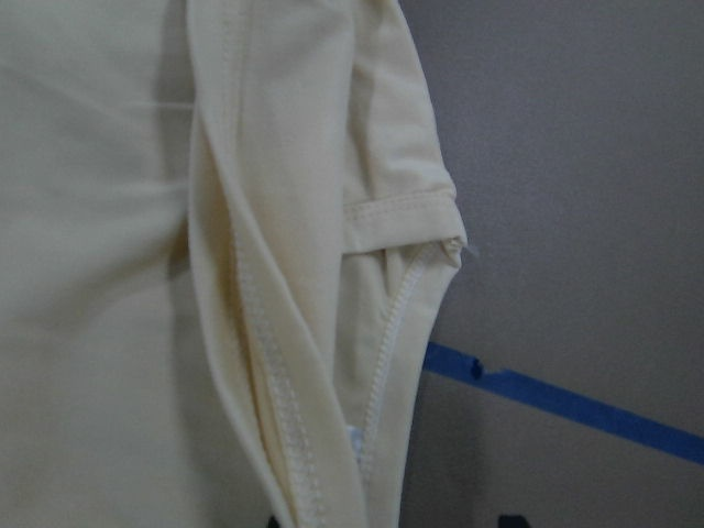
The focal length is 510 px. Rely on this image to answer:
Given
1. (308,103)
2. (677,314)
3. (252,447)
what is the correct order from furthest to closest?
(677,314)
(308,103)
(252,447)

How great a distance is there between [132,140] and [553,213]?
0.16 metres

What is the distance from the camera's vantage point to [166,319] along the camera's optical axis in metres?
0.16

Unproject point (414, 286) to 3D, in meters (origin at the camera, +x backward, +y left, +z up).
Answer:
(-0.177, -0.021, -0.008)

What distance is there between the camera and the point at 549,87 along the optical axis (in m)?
0.23

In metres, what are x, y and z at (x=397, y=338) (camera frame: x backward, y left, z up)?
(-0.170, -0.015, -0.025)

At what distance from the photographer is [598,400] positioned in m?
0.19

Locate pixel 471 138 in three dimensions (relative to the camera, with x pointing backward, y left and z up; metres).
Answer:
(-0.209, -0.049, 0.051)

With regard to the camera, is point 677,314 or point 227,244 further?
point 677,314

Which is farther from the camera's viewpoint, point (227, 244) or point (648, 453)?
point (648, 453)

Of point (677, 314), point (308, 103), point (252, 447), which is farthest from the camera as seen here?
point (677, 314)

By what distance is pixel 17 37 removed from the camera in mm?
166

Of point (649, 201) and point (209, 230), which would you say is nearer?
point (209, 230)

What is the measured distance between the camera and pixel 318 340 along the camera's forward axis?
0.510 ft

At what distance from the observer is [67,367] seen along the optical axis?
5.73 inches

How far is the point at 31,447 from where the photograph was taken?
0.14 meters

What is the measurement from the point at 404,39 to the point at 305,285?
113 millimetres

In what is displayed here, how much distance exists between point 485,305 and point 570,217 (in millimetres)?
57

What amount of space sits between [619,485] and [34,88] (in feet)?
0.79

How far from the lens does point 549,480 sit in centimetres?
17.7

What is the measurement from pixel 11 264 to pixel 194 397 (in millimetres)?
64

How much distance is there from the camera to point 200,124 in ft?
0.54

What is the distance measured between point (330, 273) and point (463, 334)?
57 mm
